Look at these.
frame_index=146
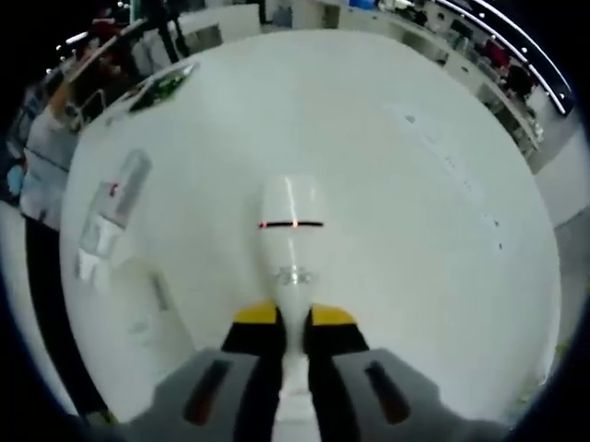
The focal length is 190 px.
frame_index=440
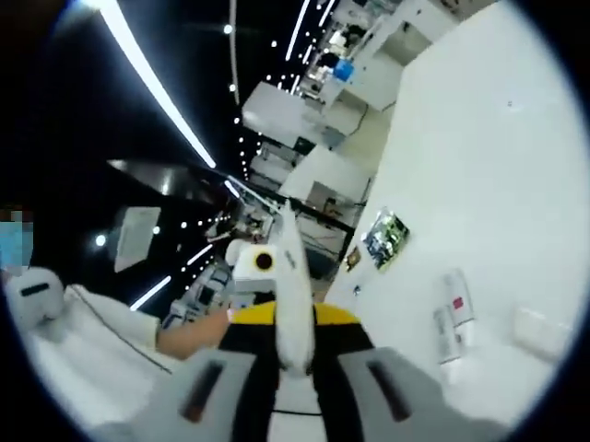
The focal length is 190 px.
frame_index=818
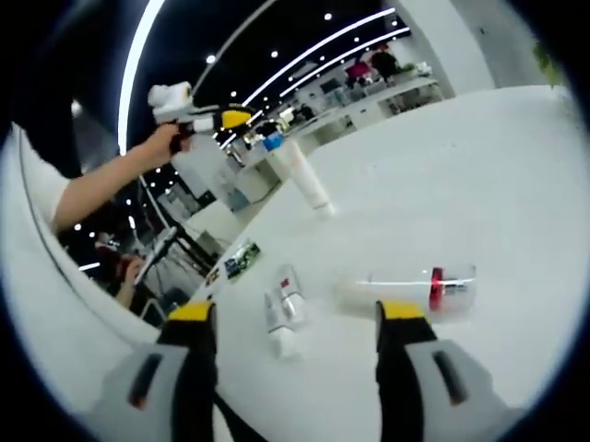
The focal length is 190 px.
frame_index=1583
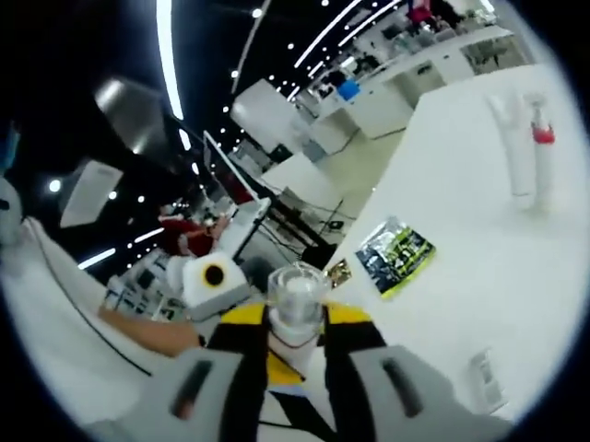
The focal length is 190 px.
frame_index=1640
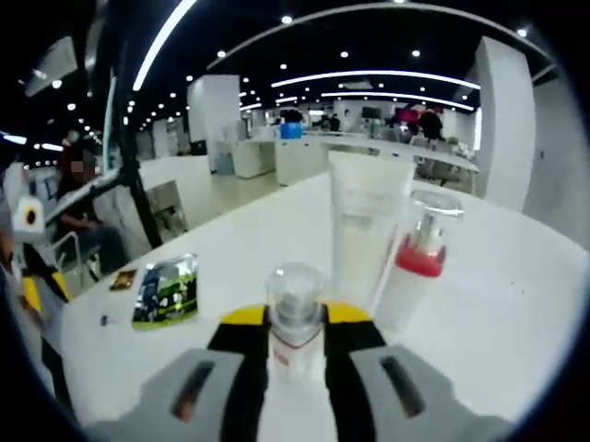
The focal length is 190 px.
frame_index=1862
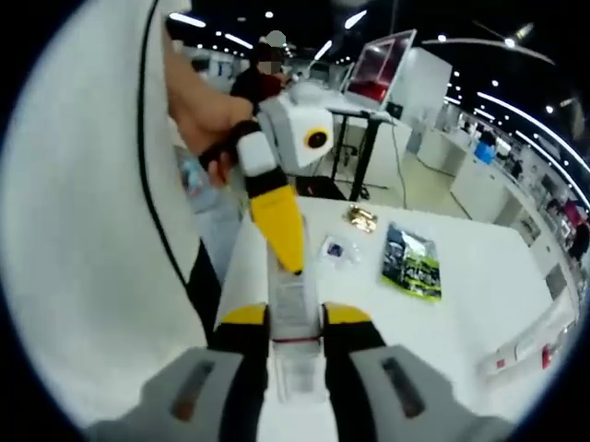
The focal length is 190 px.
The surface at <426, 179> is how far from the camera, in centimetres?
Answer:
240.9 centimetres
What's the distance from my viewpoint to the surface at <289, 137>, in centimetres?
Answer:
17.0 centimetres
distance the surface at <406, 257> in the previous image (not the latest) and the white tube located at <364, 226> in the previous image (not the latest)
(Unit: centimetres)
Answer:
3.7 centimetres
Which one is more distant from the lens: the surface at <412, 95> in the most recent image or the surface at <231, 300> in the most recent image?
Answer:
the surface at <412, 95> in the most recent image
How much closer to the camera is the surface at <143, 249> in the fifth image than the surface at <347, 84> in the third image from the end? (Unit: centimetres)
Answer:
99.8 centimetres
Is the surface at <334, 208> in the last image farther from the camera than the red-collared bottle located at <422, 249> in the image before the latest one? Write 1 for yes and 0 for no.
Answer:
1
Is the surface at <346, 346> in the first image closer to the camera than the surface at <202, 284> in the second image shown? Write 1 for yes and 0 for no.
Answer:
1
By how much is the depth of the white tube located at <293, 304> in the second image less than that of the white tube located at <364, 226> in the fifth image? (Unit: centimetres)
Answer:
4.2 centimetres
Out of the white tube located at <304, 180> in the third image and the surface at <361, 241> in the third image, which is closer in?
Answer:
the surface at <361, 241> in the third image
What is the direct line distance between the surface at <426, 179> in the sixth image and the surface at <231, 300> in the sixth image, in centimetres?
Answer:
309.4 centimetres
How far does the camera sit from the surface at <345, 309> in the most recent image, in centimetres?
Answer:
9.3 centimetres
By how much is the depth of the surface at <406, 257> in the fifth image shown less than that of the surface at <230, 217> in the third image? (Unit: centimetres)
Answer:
203.6 centimetres
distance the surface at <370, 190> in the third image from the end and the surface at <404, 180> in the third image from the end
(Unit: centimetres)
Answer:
156.8 centimetres
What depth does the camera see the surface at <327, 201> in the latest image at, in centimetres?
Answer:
38.9 centimetres
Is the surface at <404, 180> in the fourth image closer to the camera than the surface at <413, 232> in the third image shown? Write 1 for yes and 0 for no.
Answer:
0
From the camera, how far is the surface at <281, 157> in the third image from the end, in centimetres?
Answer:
433.3 centimetres
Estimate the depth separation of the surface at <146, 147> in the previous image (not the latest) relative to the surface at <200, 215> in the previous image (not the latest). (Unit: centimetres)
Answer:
175.6 centimetres
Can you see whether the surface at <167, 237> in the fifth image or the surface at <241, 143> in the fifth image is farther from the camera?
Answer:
the surface at <241, 143> in the fifth image
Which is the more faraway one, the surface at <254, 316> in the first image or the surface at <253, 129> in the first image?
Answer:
the surface at <253, 129> in the first image
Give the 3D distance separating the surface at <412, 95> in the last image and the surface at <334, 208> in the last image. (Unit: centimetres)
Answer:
412.4 centimetres
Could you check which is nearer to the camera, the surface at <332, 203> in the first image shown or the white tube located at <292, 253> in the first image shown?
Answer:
the white tube located at <292, 253> in the first image shown
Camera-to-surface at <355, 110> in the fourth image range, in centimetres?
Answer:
238.8 centimetres
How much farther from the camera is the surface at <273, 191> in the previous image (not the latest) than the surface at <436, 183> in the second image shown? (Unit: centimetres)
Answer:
252.6 centimetres
